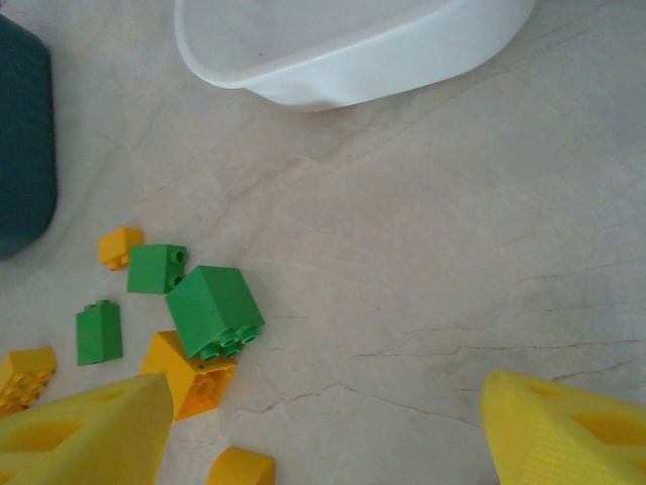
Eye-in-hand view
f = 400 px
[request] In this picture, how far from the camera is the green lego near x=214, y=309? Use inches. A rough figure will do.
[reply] About 8 in.
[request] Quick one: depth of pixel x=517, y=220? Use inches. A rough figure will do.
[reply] Maybe 6 in.
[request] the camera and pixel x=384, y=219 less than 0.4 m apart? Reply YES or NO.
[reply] YES
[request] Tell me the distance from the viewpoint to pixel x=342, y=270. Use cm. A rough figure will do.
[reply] Roughly 20 cm from the viewpoint.
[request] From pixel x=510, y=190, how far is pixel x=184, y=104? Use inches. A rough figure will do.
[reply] They're about 9 in apart.
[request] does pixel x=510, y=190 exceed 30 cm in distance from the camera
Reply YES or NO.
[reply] NO
